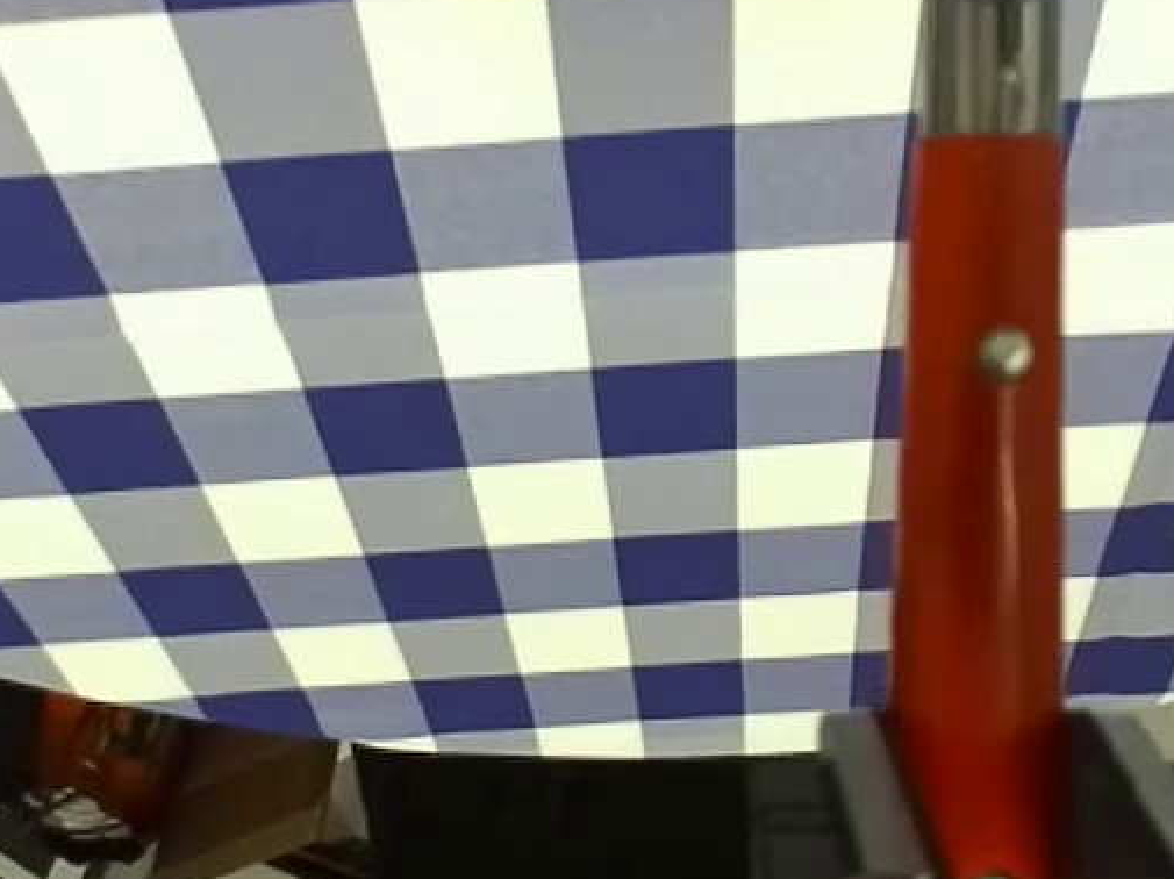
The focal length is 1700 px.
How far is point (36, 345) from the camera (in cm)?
45.3
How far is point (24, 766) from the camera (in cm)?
171.7
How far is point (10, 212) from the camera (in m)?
0.41
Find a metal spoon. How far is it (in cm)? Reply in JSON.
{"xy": [984, 382], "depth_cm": 15.4}
